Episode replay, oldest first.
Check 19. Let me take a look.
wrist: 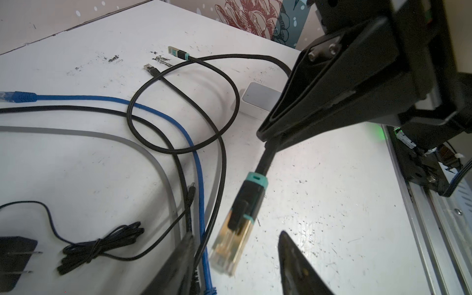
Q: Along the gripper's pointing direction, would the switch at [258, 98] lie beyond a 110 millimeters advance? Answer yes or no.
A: yes
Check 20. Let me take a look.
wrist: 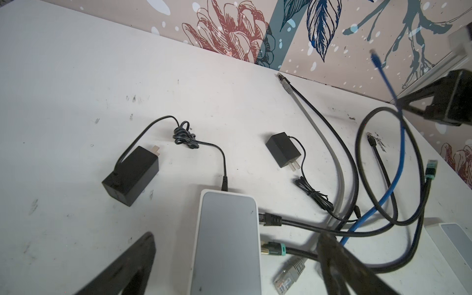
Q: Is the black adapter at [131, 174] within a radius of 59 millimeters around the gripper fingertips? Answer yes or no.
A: no
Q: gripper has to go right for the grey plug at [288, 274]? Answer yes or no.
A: yes
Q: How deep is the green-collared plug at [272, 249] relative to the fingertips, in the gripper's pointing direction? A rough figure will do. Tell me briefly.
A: About 57 millimeters, forward only.
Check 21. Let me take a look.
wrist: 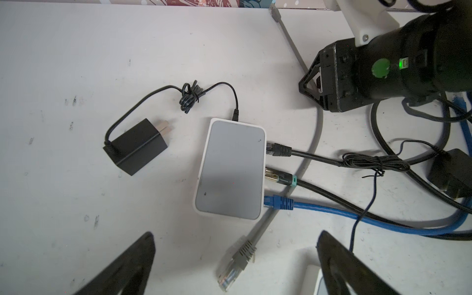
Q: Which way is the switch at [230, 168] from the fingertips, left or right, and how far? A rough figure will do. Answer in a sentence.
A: It comes to 3 millimeters to the left.
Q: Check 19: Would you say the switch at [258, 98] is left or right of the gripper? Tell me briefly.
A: Right!
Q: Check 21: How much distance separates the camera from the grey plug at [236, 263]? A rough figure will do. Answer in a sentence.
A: The grey plug at [236, 263] sits about 155 millimeters away.
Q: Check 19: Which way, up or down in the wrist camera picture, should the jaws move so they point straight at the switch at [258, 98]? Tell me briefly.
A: Up, in its own frame.
